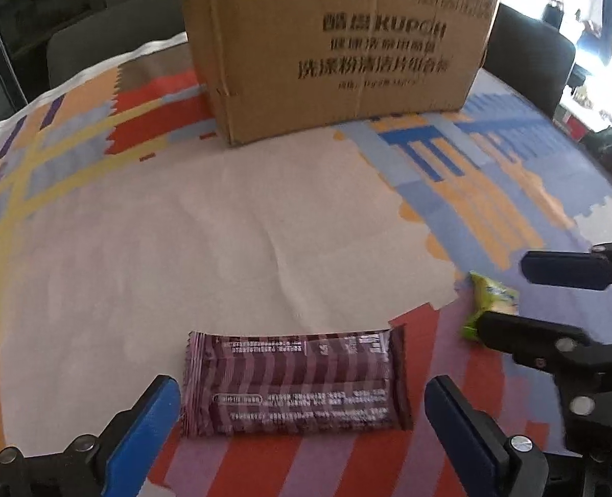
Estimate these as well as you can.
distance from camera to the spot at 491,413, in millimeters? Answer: 114 mm.
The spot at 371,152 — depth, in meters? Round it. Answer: 0.22 m.
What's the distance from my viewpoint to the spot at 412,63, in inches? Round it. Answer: 8 in.
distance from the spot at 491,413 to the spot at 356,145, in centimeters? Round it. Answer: 19 cm.
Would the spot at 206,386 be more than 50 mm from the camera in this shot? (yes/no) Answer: Yes.
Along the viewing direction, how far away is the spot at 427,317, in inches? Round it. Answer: 6 in.
